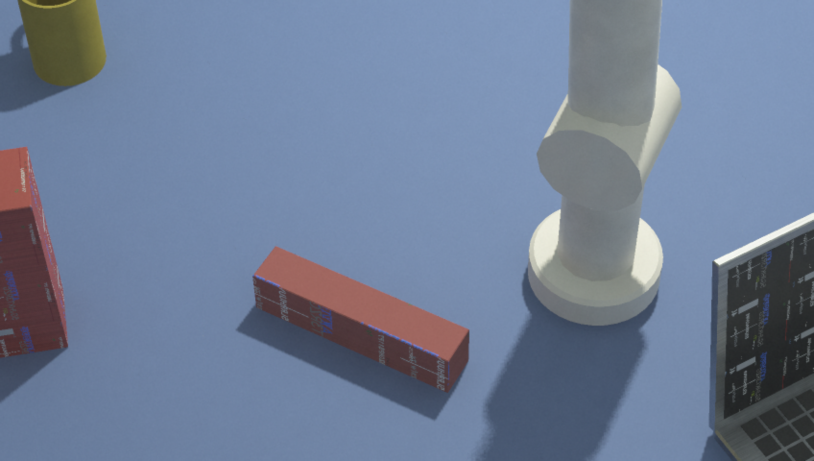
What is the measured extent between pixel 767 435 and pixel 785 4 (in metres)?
0.536

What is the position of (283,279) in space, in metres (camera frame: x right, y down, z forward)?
(-0.106, 0.042, 1.553)

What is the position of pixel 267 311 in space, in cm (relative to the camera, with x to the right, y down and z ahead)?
(-12.3, 7.1, 158.6)

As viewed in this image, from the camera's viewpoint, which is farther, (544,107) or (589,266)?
(544,107)

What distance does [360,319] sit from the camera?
5.001 feet

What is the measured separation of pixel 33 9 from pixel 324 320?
1.398 ft

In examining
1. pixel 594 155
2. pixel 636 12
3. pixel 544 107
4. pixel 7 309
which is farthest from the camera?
pixel 544 107

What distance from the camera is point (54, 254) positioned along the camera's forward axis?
1566 mm

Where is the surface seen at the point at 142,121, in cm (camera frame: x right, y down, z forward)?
(-25.5, -10.5, 173.7)

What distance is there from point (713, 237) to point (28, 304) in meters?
0.612

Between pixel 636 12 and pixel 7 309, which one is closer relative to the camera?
pixel 636 12

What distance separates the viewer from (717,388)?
57.43 inches

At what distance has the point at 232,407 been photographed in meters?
1.524

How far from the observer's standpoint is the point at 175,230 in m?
1.649

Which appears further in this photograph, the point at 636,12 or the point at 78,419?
the point at 78,419

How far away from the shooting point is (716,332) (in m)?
1.416

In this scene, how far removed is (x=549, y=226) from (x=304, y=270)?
223mm

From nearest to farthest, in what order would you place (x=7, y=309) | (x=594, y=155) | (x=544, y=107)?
(x=594, y=155)
(x=7, y=309)
(x=544, y=107)

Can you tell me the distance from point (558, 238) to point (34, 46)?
0.552m

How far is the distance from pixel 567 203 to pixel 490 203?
166mm

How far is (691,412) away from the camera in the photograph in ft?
4.977

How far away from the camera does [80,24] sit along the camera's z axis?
1.717 m

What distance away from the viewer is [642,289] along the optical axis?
61.37 inches
